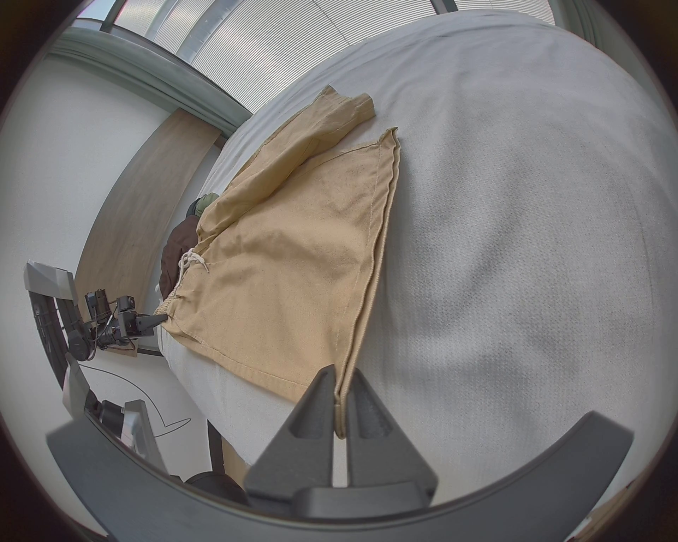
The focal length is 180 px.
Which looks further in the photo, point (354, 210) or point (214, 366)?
point (214, 366)

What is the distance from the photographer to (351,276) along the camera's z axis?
127 mm

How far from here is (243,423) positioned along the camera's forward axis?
166mm

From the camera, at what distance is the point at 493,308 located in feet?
0.271

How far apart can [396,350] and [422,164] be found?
0.147m

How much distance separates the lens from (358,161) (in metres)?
0.165

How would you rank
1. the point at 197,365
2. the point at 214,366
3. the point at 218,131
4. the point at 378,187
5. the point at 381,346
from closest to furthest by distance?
1. the point at 381,346
2. the point at 378,187
3. the point at 214,366
4. the point at 197,365
5. the point at 218,131

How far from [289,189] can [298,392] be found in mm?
235

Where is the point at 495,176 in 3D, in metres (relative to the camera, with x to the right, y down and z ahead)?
(0.110, -0.067, 0.094)

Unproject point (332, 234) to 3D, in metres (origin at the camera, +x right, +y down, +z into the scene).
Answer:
(-0.004, -0.031, 0.148)

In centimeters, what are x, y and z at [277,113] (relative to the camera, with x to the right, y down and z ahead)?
(-20.8, -53.6, 48.2)

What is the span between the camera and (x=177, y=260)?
42.9 centimetres

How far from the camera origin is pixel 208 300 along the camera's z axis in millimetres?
258

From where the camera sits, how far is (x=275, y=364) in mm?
148

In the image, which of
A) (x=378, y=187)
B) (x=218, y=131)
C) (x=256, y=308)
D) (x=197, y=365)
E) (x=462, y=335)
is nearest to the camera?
(x=462, y=335)

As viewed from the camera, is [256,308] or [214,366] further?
[214,366]

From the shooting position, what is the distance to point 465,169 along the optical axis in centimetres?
11.0

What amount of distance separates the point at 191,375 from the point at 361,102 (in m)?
0.547

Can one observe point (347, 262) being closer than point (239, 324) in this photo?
Yes

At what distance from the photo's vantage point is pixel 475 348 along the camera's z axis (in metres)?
0.083

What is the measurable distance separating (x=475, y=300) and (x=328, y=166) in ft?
0.651

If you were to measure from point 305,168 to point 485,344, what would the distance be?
26.3 cm

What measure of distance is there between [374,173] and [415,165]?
0.120 feet
